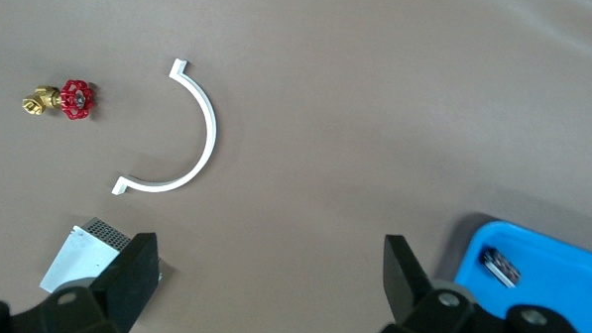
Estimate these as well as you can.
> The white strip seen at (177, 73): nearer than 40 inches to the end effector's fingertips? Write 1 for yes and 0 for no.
1
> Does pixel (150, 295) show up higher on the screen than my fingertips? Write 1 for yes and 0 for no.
0
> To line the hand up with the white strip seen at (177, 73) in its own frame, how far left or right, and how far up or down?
left: 5.5 inches, then up: 3.1 inches
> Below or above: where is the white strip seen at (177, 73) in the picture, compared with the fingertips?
above
